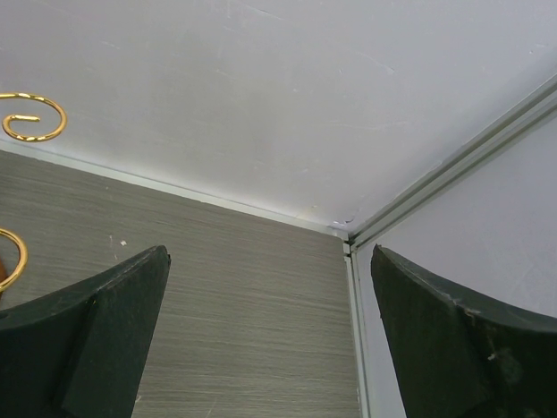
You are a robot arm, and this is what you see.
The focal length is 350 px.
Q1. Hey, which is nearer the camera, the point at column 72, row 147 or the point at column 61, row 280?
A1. the point at column 61, row 280

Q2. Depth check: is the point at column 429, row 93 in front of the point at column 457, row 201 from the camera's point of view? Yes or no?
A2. yes

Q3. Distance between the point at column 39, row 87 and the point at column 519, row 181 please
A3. approximately 639 millimeters

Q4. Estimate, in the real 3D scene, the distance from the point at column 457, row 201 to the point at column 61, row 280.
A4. approximately 578 millimeters

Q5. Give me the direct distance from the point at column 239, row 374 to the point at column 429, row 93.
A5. approximately 456 millimeters

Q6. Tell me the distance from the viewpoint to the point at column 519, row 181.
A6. approximately 464 millimeters

